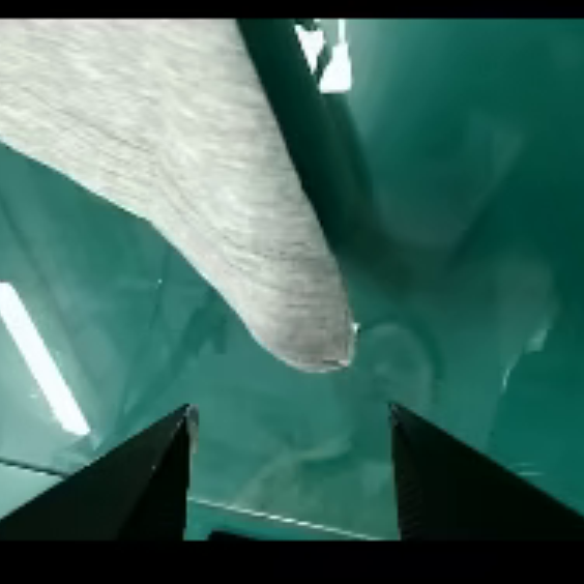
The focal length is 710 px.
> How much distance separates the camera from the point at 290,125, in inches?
6.6 in.
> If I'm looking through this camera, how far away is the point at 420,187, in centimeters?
16.9 cm.
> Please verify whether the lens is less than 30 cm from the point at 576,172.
Yes.
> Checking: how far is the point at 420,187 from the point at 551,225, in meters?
0.030 m.
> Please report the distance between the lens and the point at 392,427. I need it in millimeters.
160 mm.
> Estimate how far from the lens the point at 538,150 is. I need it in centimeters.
15.5 cm.
